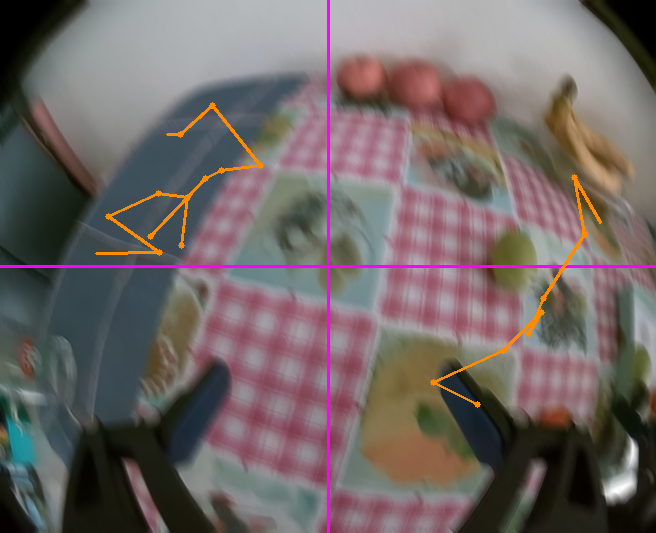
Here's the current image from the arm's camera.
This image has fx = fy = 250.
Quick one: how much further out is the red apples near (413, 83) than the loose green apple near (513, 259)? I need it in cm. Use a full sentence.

The camera's distance to the red apples near (413, 83) is greater than its distance to the loose green apple near (513, 259) by 8.2 cm.

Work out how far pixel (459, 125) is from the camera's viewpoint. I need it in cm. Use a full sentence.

Judging by eye, pixel (459, 125) is 26.1 cm from the camera.

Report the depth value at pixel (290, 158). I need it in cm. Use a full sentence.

The z-distance from the camera to pixel (290, 158) is 23.6 cm.

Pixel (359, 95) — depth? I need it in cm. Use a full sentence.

Pixel (359, 95) appears at a camera distance of 27.9 cm.

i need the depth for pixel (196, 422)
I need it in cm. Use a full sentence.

Pixel (196, 422) appears at a camera distance of 7.0 cm.

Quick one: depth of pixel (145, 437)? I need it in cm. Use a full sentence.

Pixel (145, 437) sits 5.0 cm from the camera.

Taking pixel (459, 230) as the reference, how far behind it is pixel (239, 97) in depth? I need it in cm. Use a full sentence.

The offset in depth of pixel (239, 97) relative to pixel (459, 230) is 11.9 cm.

